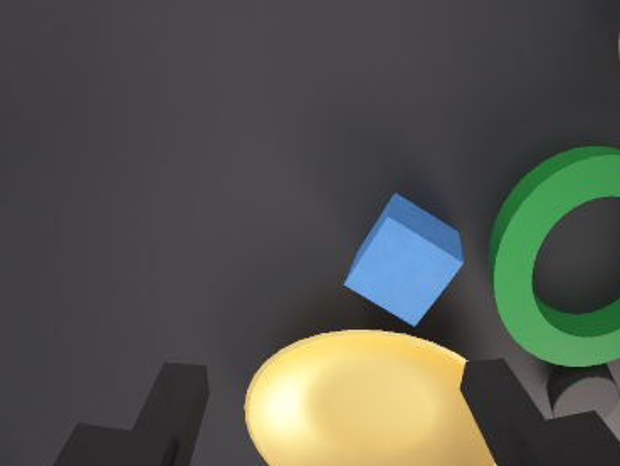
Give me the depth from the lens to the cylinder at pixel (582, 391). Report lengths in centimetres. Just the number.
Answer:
20.3
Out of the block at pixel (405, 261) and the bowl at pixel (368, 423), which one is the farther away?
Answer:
bowl
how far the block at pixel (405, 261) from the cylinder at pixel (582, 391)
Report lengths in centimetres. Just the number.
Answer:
13.8
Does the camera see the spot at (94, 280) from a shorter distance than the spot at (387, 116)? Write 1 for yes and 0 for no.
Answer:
0
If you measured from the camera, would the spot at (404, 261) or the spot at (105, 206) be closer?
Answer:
spot at (404, 261)
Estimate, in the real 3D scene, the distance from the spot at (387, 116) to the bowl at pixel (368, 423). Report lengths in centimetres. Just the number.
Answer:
19.5
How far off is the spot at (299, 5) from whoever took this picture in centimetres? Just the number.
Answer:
19.7
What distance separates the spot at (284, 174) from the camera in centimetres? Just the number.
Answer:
23.0
